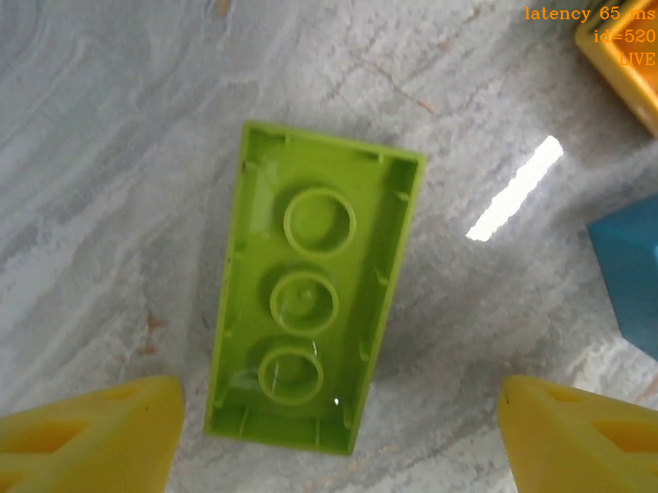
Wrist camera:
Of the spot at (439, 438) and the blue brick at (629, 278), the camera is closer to the blue brick at (629, 278).
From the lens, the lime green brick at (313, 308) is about 0.082 meters away.
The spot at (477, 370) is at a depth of 0.095 meters.
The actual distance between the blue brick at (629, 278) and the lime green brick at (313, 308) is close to 0.064 meters.
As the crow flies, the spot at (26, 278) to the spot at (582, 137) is 0.122 meters.
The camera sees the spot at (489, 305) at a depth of 0.091 meters.
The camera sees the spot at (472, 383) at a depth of 0.096 meters.
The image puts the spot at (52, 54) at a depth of 0.076 meters.
